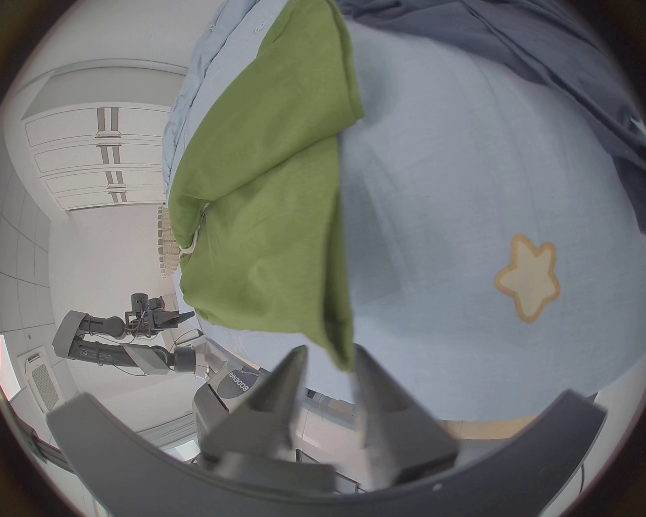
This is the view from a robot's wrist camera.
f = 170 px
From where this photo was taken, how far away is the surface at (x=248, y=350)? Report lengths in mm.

roughly 231 mm

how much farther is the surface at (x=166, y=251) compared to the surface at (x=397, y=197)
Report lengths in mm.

roughly 376 mm

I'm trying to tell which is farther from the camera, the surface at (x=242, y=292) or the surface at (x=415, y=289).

the surface at (x=242, y=292)

